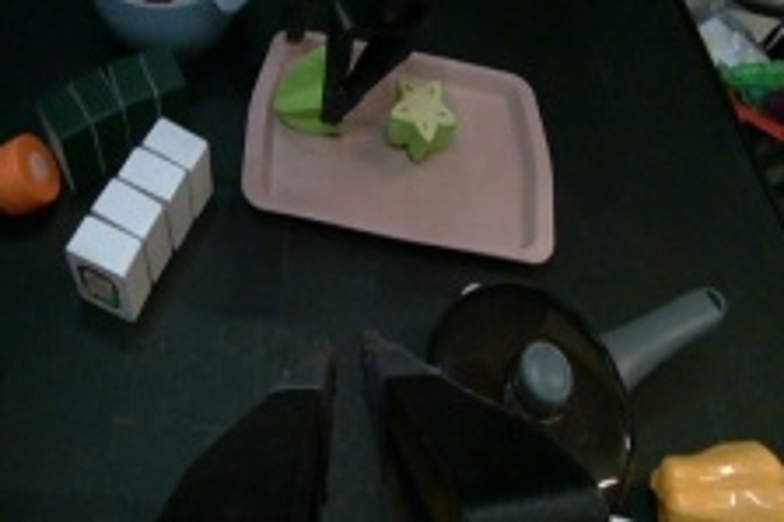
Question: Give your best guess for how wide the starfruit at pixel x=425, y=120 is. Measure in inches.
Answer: About 1.7 in.

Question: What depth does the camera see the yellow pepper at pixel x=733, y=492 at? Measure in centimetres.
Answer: About 26.0 cm.

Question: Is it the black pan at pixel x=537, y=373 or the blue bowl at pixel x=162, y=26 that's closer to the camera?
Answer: The black pan.

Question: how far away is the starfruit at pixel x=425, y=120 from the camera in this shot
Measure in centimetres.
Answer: About 36.3 cm.

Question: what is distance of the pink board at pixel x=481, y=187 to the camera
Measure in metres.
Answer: About 0.382 m.

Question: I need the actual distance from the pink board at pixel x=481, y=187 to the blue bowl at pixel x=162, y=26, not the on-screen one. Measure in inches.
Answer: About 9.1 in.

